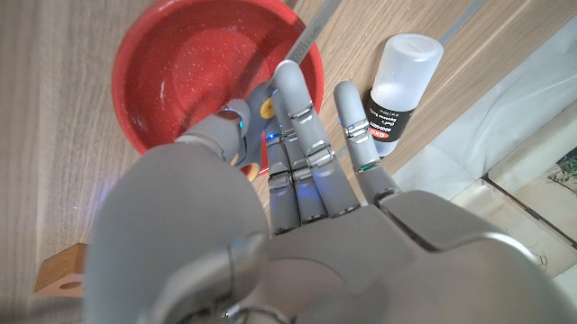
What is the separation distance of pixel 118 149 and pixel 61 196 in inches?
3.15

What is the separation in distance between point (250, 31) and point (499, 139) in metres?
0.55

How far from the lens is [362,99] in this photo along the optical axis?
0.29 metres

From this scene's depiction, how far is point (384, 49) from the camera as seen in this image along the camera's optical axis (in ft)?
0.77

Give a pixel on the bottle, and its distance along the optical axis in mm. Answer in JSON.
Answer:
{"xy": [403, 90], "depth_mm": 234}

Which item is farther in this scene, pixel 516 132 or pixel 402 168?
pixel 402 168

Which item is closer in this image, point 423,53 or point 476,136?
point 423,53

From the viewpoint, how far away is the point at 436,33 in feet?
0.86

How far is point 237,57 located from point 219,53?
0.60 inches

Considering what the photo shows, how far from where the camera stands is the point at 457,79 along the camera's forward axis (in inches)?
14.13

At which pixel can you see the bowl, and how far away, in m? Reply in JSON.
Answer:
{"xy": [162, 62], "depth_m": 0.150}

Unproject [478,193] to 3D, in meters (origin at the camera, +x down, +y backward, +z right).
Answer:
(0.051, -0.431, 0.415)

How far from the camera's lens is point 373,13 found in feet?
0.69

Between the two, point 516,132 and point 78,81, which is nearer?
point 78,81

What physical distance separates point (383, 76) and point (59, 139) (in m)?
0.33

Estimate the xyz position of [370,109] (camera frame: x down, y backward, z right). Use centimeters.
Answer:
(-7.5, -27.6, 11.7)

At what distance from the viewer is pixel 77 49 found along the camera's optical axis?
0.457ft

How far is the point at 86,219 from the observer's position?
0.782 feet

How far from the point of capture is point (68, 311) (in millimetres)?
359
